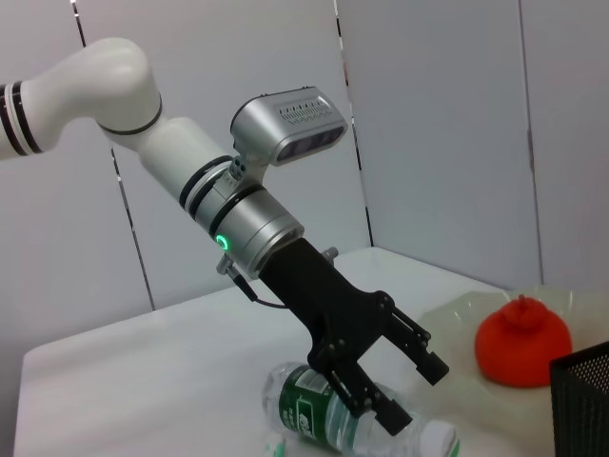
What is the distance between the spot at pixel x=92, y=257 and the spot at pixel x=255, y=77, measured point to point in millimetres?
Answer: 388 millimetres
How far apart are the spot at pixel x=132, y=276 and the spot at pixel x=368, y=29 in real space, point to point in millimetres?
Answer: 544 millimetres
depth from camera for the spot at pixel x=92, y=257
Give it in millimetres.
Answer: 904 millimetres
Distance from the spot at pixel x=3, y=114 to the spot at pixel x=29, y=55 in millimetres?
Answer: 435 millimetres
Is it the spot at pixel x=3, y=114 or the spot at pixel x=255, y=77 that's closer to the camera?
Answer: The spot at pixel x=3, y=114
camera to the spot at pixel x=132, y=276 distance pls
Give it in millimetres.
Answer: 933 millimetres
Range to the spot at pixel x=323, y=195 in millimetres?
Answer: 1036 millimetres
